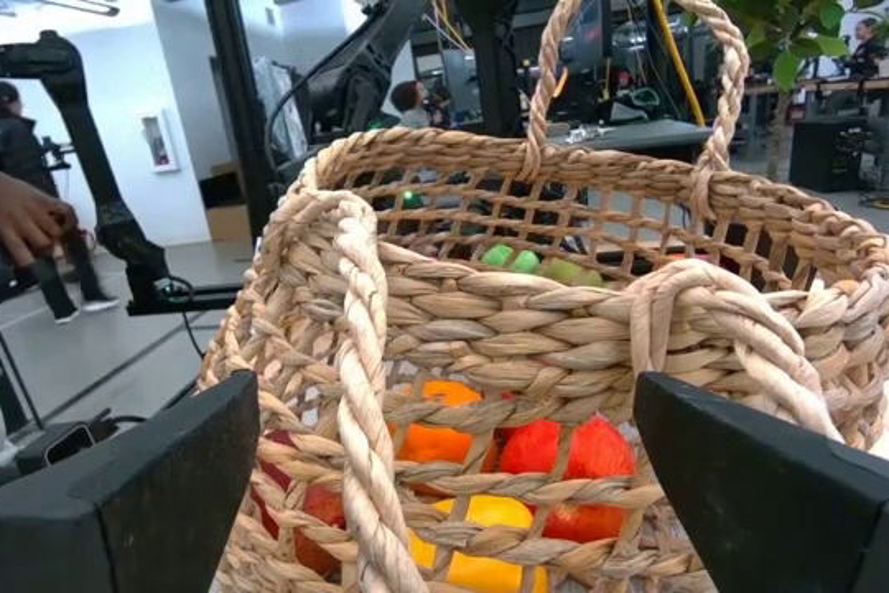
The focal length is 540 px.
Q: Tell me whether the basket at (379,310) is above or below the gripper axis in the wrist view, and how far. (Unit: m)
A: Up: 0.008 meters.
Q: lateral delta fingertips to the basket
(Unit: m)
A: Left: 0.017 meters.
Q: How far forward must the end effector still travel before its fingertips draw even with the basket in m?
A: 0.023 meters.
